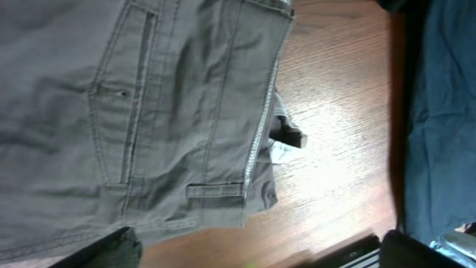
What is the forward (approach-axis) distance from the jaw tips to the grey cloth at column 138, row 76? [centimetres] 14.4
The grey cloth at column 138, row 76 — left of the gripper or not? Yes.
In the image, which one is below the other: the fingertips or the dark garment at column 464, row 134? The fingertips.
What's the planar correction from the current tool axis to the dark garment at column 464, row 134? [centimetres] right: 25.1, down: 4.9
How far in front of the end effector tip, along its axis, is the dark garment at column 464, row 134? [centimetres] 22.7
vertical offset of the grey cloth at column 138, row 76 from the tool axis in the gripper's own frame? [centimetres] up: 3.4
